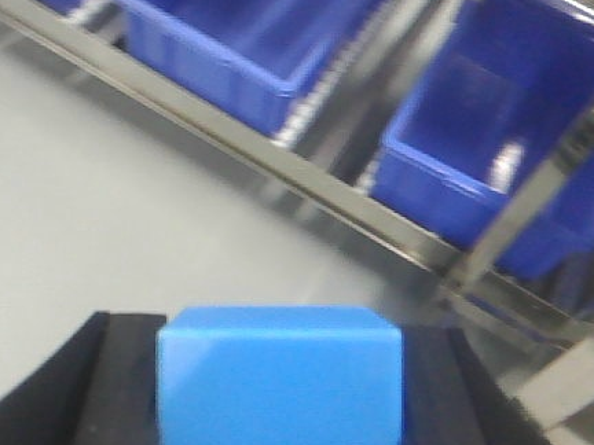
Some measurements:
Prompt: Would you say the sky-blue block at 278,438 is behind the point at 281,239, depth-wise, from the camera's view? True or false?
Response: false

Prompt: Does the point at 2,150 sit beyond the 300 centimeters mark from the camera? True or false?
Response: false

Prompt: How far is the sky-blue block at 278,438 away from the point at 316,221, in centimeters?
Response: 129.5 centimeters

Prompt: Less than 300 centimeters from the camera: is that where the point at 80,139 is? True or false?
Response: true

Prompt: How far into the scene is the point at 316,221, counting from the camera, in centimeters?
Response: 139.5 centimeters

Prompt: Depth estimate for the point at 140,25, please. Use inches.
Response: 45.7 inches

